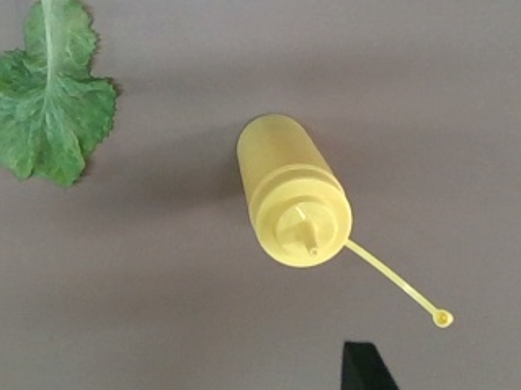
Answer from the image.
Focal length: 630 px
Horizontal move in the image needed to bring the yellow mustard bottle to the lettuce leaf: left.
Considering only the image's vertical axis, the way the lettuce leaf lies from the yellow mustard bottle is up.
